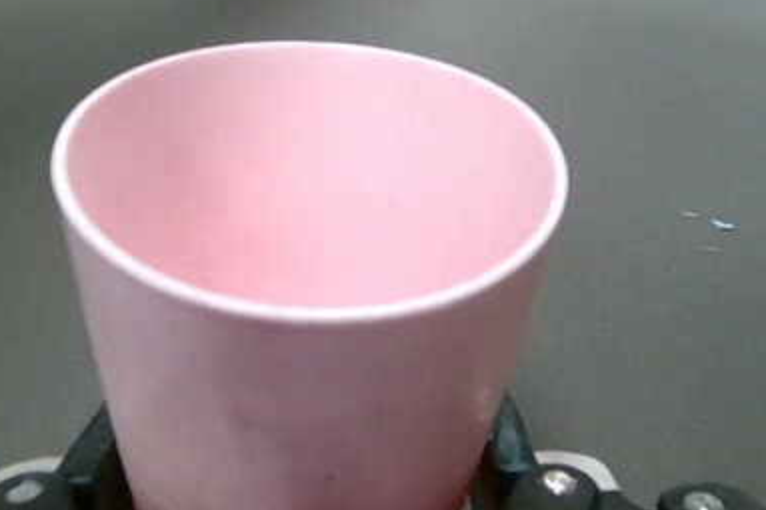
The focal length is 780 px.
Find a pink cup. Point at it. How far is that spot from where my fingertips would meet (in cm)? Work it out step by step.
Where the fingertips would meet: at (313, 445), depth: about 16.4 cm
Pink cup: at (309, 225), depth: about 15.0 cm
Forward = object depth - fingertip depth = 15.0 - 16.4 = -1.4 cm
Right of the fingertips: about 0.0 cm
Down from the fingertips: about -4.8 cm
Total distance = sqrt(forward^2 + right^2 + down^2) = sqrt((-1.4)^2 + 0.0^2 + (-4.8)^2) = 5.0 cm
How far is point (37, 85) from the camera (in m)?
0.317
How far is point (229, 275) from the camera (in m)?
0.149
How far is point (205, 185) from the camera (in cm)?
13.9
